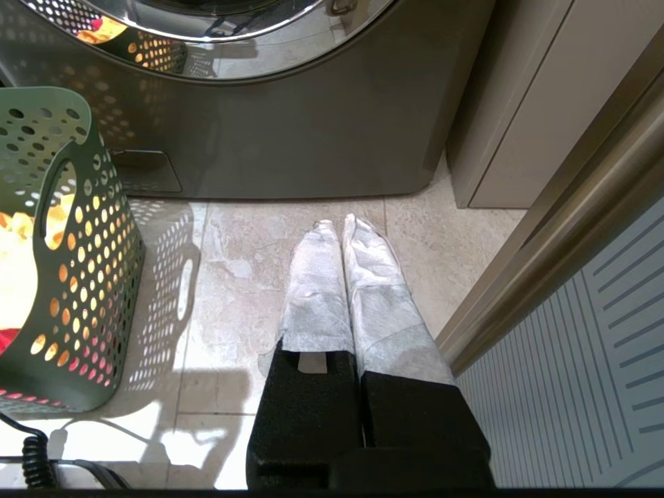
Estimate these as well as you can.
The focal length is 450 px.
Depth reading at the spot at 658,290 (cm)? 23.8
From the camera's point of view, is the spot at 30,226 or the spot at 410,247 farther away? spot at 410,247
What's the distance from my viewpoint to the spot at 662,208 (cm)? 23.8
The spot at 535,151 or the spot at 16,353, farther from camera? spot at 535,151
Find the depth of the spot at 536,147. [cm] 69.2
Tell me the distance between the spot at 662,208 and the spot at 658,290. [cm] 4.1
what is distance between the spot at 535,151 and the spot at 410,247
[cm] 24.5
